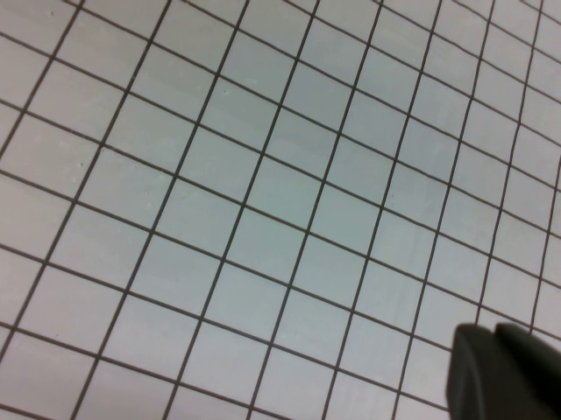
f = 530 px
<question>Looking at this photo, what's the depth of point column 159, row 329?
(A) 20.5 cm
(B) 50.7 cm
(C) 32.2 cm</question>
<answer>C</answer>
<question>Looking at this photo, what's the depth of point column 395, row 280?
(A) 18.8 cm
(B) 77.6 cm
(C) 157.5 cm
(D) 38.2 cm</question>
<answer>D</answer>
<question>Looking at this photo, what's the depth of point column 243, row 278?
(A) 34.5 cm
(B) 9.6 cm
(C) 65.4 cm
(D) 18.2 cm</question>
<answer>A</answer>
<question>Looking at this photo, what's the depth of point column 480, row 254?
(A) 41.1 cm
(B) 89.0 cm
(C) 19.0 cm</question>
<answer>A</answer>
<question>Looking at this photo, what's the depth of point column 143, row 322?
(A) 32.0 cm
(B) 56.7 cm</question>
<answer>A</answer>
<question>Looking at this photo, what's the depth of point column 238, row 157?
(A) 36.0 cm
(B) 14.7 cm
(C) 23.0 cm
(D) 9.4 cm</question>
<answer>A</answer>
